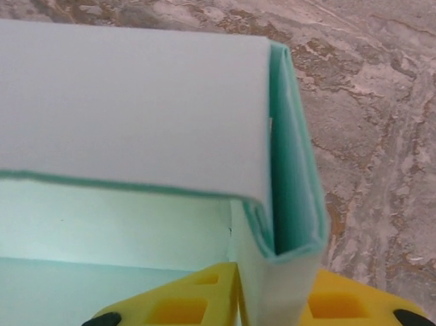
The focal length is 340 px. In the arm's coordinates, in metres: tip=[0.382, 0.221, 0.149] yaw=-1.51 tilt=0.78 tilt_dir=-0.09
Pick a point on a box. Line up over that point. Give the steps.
Box: at (124, 101)
Going straight down, the gripper lands at: (256, 275)
Error right in the image ≈ -0.033 m
Error up in the image ≈ 0.038 m
Image right, in the arm's axes = (cos(yaw), sin(yaw)) = (cos(-1.51), sin(-1.51)) = (0.061, -0.998)
Image up, in the arm's axes = (-sin(yaw), cos(yaw)) = (0.998, 0.061)
Move = error right × image right + error up × image up = -0.033 × (0.061, -0.998) + 0.038 × (0.998, 0.061) = (0.036, 0.035) m
Goal = tip + move = (0.382, 0.221) + (0.036, 0.035) = (0.418, 0.256) m
Distance to move = √(0.036² + 0.035²) = 0.050 m
Lined up before moving (within 0.02 m)? 0.050 ≥ 0.02, so no
